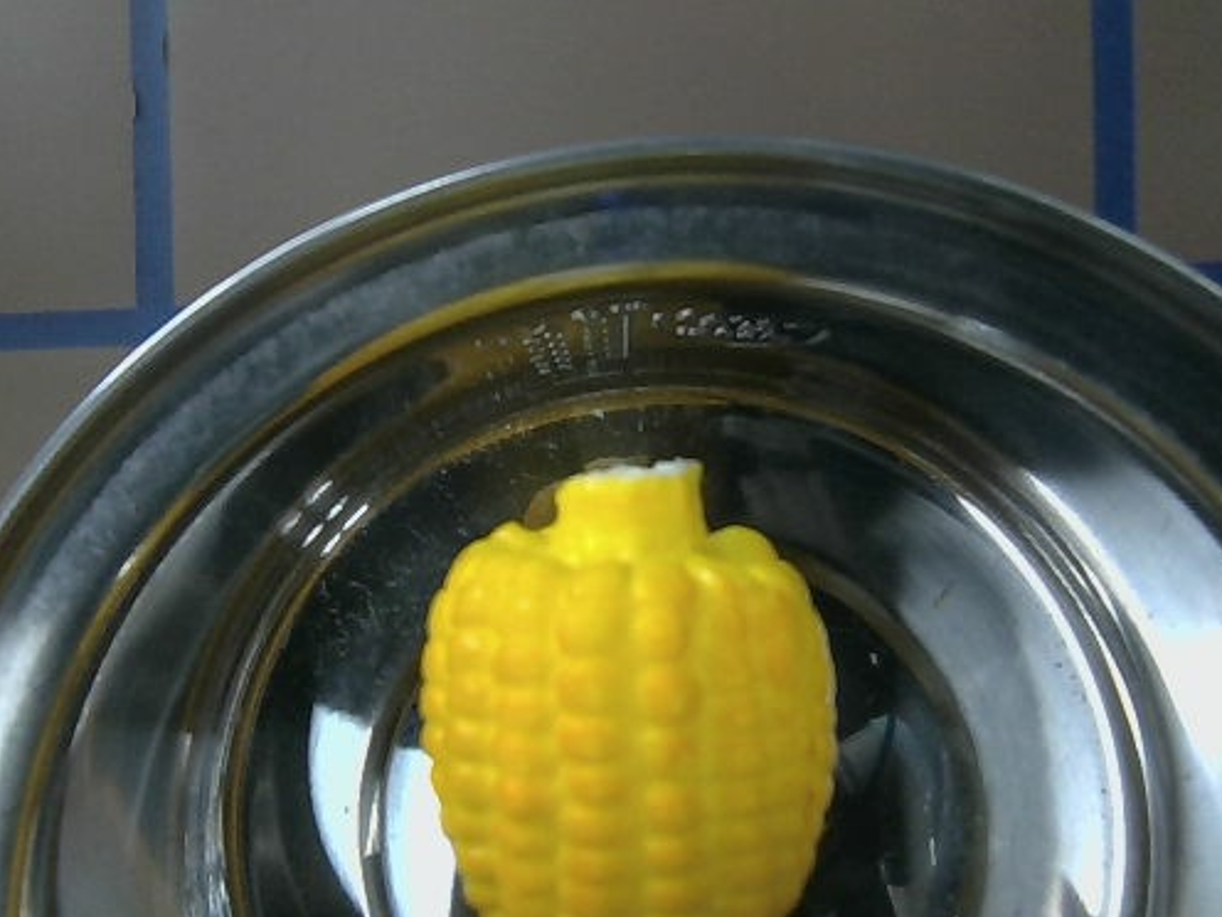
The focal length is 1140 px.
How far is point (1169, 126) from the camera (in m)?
0.282
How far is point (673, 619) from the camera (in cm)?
13.0
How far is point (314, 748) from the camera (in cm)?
23.5
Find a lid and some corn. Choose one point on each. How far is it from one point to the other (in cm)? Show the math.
Lid: at (1040, 558), depth ≈ 21.1 cm
Corn: at (631, 733), depth ≈ 12.7 cm
Difference in the image plane ≈ 8.4 cm
Depth difference = 21.1 - 12.7 = 8.4 cm
Total distance = √(difference in the image plane² + depth difference²) = √(8.4² + 8.4²) = 11.9 cm
